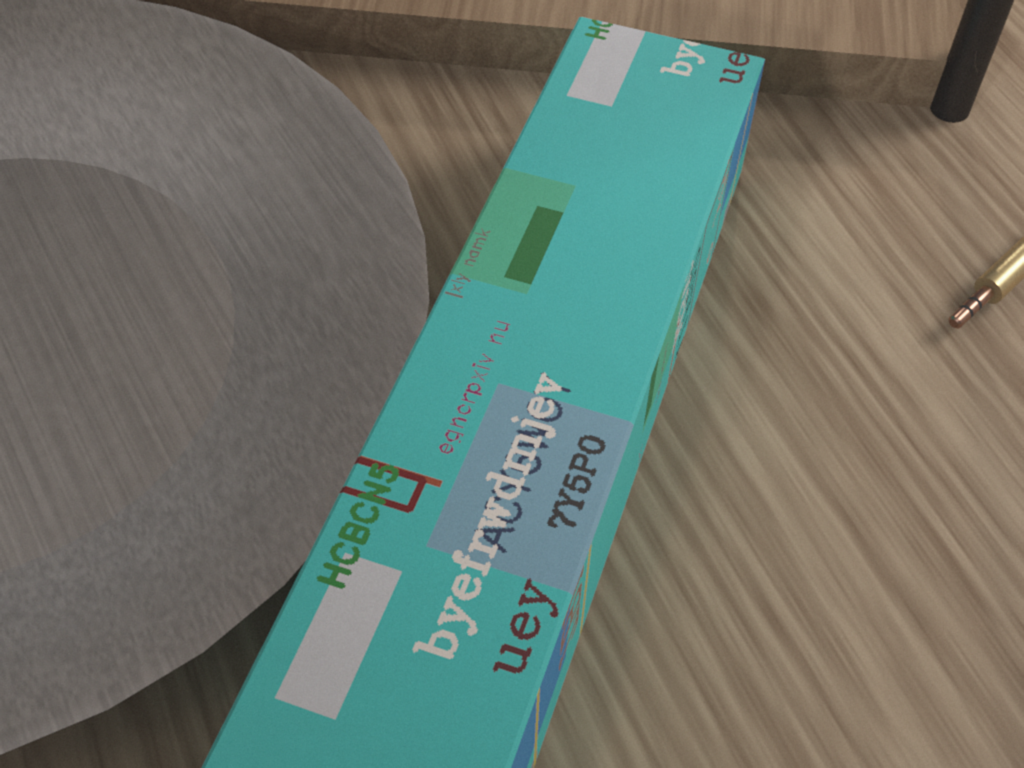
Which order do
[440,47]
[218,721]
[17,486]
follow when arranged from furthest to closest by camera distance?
[440,47] > [17,486] > [218,721]

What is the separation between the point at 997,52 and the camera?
1.138 ft

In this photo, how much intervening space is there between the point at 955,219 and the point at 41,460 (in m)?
0.222

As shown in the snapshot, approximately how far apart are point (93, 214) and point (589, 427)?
147 millimetres

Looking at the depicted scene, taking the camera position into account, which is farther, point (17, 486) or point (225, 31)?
point (225, 31)

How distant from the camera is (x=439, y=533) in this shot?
21.6 cm

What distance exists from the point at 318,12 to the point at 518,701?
20.9 centimetres

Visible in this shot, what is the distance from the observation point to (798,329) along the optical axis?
29.0cm

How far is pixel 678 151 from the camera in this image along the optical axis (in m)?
0.271

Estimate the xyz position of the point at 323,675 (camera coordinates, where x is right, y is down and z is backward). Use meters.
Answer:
(-0.030, 0.047, -0.201)

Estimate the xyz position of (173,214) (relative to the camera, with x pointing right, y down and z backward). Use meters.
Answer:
(-0.082, -0.041, -0.305)

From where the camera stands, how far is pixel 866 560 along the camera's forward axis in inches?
10.06

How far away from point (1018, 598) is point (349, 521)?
0.135 m

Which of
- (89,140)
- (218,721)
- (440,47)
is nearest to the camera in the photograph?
(218,721)

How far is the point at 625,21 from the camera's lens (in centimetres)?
33.0

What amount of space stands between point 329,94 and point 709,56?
92 millimetres

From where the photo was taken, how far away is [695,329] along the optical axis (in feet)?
0.952

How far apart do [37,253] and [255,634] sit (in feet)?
0.375

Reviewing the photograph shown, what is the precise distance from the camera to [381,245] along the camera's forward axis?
282 mm

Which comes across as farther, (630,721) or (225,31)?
(225,31)

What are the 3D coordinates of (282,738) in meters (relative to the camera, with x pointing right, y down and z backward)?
(-0.036, 0.055, -0.195)

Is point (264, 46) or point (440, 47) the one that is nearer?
point (264, 46)

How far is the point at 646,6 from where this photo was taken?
334 millimetres
